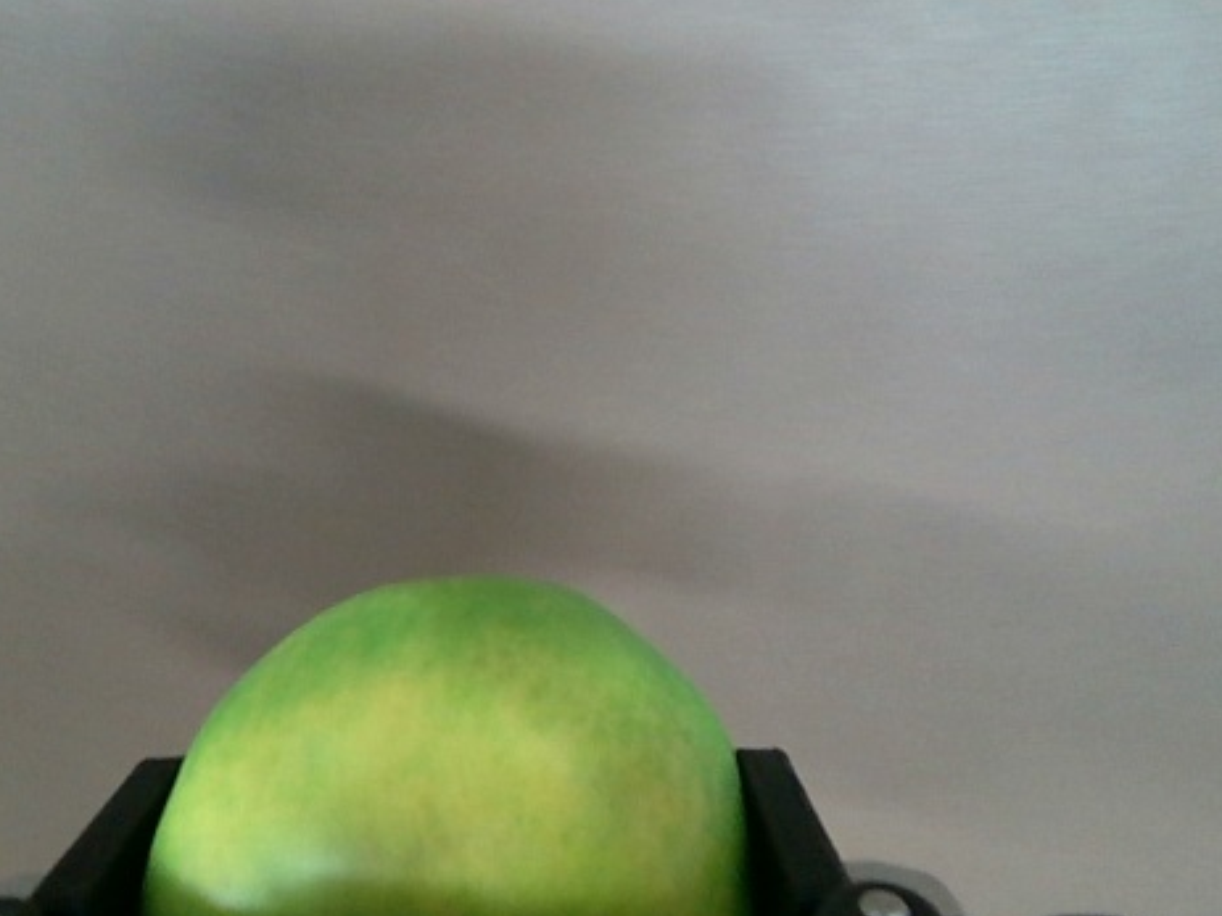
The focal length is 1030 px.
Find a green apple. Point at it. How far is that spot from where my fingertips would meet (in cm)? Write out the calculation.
Where the fingertips would meet: at (464, 780), depth: about 16.4 cm
Green apple: at (457, 814), depth: about 11.3 cm
Ahead = object depth - fingertip depth = 11.3 - 16.4 = -5.1 cm
Right of the fingertips: about 0.3 cm
Down from the fingertips: about -1.5 cm
Total distance = sqrt(ahead^2 + right^2 + down^2) = sqrt((-5.1)^2 + 0.3^2 + (-1.5)^2) = 5.3 cm
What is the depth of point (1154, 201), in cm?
20.4
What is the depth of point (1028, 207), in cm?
20.8
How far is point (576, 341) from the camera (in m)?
0.229
